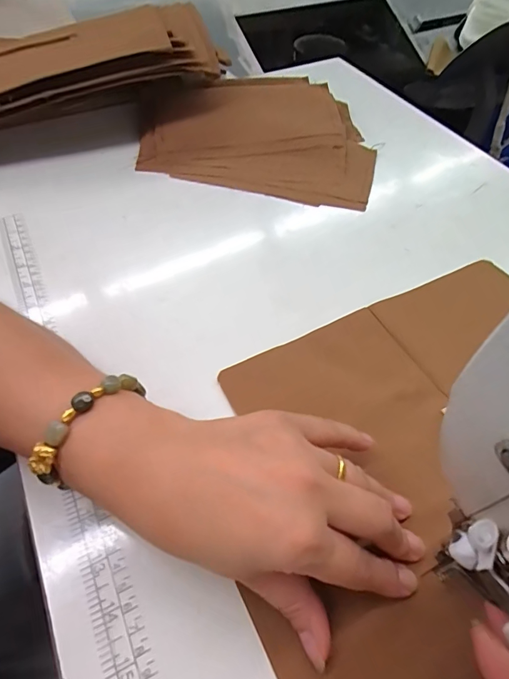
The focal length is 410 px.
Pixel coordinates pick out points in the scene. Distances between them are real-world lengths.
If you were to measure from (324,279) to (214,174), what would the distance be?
0.608 feet

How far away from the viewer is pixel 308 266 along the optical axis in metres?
0.51

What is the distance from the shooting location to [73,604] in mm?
215

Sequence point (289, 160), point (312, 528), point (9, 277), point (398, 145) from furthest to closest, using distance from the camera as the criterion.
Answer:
1. point (398, 145)
2. point (289, 160)
3. point (9, 277)
4. point (312, 528)

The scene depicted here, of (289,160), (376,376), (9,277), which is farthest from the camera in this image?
(289,160)

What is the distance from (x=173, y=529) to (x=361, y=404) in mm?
151

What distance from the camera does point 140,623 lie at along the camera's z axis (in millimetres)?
211

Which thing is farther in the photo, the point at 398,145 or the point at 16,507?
the point at 398,145

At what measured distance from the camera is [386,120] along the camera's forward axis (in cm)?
51.1

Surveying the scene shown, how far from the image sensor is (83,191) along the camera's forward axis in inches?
17.04

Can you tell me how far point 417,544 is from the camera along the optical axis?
22.6 centimetres

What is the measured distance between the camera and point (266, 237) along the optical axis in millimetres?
475

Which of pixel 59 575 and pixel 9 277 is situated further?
pixel 9 277

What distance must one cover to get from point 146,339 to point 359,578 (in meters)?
0.42

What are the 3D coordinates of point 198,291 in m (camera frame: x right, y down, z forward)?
(-0.070, -0.060, 0.518)

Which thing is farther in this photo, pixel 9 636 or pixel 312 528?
pixel 9 636

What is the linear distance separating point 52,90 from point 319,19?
2.377 feet

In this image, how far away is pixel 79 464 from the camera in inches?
7.78

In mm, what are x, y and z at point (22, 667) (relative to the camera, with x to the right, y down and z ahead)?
(-175, 248, 312)

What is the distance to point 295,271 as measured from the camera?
1.685ft

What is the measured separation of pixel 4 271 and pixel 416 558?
1.222ft

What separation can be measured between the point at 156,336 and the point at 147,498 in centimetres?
37.3

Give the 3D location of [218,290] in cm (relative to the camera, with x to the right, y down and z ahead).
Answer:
(-4.5, -6.2, 51.9)
